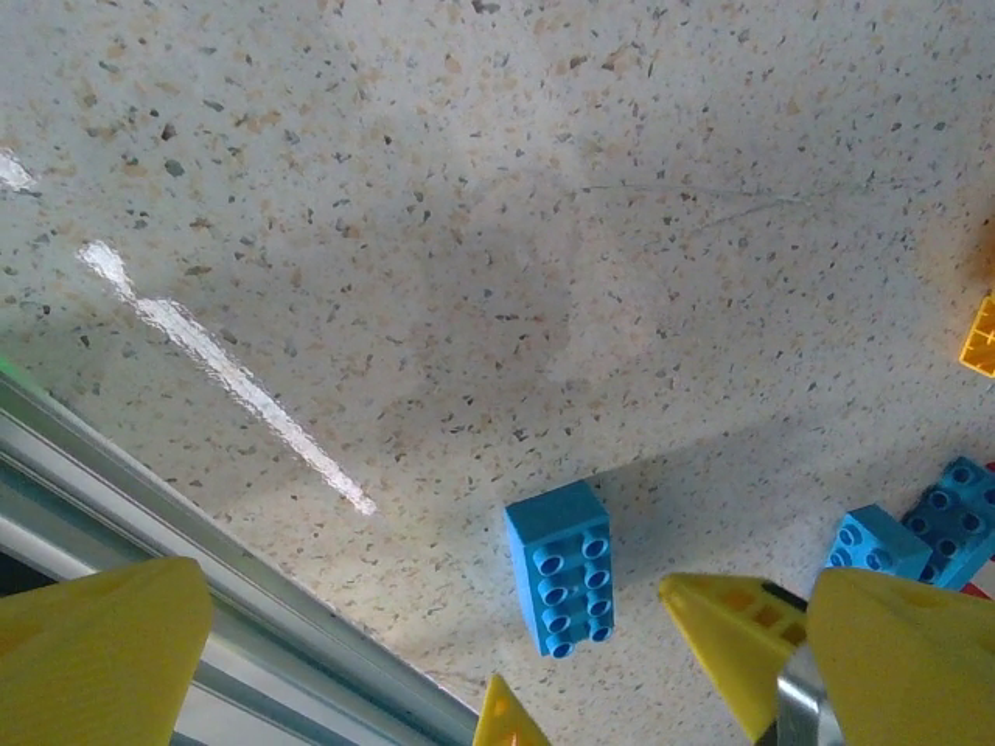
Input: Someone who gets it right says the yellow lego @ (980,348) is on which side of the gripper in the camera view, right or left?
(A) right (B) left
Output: (A) right
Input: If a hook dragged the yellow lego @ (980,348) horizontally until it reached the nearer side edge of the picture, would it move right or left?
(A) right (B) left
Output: (A) right
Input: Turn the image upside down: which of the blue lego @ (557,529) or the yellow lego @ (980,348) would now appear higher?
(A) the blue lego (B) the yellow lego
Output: (A) the blue lego
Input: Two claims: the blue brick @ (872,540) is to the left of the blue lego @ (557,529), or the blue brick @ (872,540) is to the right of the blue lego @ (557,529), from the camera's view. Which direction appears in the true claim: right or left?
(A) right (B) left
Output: (A) right
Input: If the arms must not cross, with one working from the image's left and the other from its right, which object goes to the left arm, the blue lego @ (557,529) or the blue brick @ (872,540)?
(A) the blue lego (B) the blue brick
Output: (A) the blue lego
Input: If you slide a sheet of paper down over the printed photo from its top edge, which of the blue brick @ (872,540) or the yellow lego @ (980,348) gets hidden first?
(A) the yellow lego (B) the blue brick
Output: (A) the yellow lego
